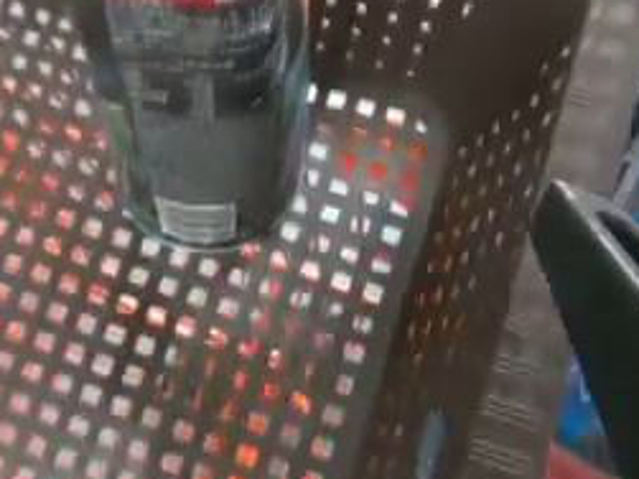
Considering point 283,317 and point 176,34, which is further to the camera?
point 283,317

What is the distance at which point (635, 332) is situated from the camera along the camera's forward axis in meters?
0.113

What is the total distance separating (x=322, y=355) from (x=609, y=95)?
0.392 feet

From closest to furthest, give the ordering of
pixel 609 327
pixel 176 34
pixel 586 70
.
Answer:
pixel 609 327 < pixel 176 34 < pixel 586 70

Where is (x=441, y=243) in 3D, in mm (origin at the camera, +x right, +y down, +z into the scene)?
(39, 1, 293)

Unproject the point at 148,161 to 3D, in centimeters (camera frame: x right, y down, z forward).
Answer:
(-4.4, -2.0, 21.0)

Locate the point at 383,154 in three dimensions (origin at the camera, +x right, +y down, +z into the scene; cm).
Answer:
(2.1, -3.1, 31.2)

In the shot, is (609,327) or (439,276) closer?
(609,327)

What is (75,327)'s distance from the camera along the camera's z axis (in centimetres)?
28.8

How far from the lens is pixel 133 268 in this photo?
295mm

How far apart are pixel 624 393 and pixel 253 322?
188 millimetres

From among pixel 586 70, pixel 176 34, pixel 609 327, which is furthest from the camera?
pixel 586 70

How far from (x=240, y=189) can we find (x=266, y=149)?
1.8cm

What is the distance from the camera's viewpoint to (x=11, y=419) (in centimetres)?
27.7

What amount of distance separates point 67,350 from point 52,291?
22 millimetres

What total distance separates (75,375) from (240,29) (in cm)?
16.6

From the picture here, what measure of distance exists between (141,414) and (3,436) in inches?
1.94

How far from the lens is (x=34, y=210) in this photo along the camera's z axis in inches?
11.79

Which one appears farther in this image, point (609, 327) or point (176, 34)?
point (176, 34)

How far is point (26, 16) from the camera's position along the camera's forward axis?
32.0 centimetres

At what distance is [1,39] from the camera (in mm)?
318

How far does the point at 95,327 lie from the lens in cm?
28.9

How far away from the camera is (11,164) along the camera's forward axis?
303mm
